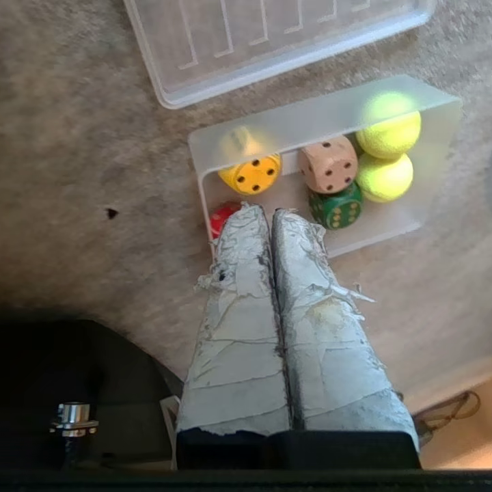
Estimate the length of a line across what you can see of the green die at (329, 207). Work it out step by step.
Physical size ≈ 6.0 cm
Edge pixels: (311, 210), (362, 202)
Apparent size = sqrt((362 - 311)^2 + (210 - 202)^2) = 52 px
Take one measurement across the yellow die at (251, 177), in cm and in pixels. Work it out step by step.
Physical size ≈ 5.5 cm
Edge pixels: (227, 184), (280, 169)
Apparent size = sqrt((280 - 227)^2 + (184 - 169)^2) = 55 px
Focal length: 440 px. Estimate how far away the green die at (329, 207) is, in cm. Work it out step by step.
Depth = focal length * physical size / apparent size = 440 * 6.0 / 52 = 50.8 cm
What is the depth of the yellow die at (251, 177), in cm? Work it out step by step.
Depth = focal length * physical size / apparent size = 440 * 5.5 / 55 = 44.0 cm
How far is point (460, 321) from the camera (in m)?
1.031
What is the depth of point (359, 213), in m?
0.529
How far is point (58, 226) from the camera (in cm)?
46.6
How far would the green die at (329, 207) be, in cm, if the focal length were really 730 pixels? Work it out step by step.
Depth = focal length * physical size / apparent size = 730 * 6.0 / 52 = 84.2 cm
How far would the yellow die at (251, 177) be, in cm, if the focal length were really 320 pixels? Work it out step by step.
Depth = focal length * physical size / apparent size = 320 * 5.5 / 55 = 32.0 cm
